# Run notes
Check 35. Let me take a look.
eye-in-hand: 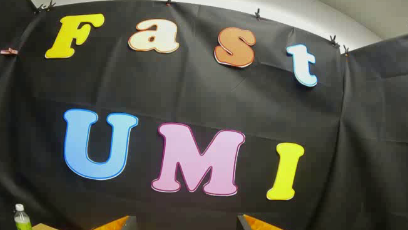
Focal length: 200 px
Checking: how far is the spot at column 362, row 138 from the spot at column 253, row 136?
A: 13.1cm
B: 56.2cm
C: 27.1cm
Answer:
B
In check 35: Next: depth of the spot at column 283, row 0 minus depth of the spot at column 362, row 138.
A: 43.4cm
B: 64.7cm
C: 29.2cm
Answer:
C
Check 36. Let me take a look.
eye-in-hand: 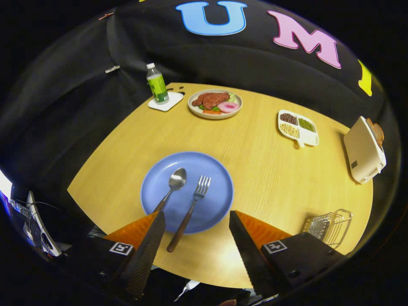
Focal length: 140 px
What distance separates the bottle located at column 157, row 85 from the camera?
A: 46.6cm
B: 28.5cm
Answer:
A
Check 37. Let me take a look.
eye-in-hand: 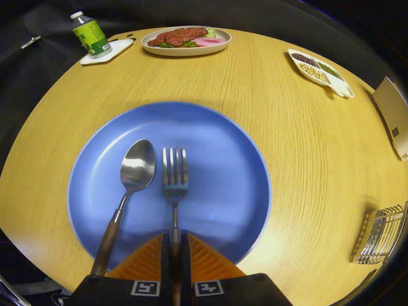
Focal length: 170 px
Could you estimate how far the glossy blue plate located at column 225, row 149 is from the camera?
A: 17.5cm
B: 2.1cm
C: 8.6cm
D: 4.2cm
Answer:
A
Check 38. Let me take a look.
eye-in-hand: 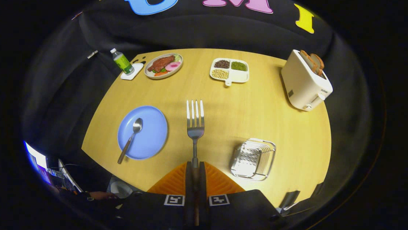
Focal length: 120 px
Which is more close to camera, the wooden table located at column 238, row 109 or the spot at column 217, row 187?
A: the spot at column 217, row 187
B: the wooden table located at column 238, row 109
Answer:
A
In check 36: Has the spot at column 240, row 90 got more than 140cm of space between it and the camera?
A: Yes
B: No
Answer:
B
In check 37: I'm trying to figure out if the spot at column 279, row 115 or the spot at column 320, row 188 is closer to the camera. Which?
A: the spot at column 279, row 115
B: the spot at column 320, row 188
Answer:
B
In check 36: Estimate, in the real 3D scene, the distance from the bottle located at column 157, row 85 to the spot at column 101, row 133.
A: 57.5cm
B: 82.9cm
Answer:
A
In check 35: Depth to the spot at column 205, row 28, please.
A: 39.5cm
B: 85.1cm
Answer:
B
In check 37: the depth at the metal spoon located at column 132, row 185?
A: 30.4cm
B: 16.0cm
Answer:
B
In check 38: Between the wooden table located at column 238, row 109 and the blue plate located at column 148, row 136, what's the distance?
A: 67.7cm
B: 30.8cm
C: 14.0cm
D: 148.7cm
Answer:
B
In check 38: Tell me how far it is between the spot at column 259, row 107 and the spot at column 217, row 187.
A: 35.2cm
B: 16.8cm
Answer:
A
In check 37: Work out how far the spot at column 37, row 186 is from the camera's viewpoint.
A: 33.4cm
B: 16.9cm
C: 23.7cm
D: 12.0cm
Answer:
B
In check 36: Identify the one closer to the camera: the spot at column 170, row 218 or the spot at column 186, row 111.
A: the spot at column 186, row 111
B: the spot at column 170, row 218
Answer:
B
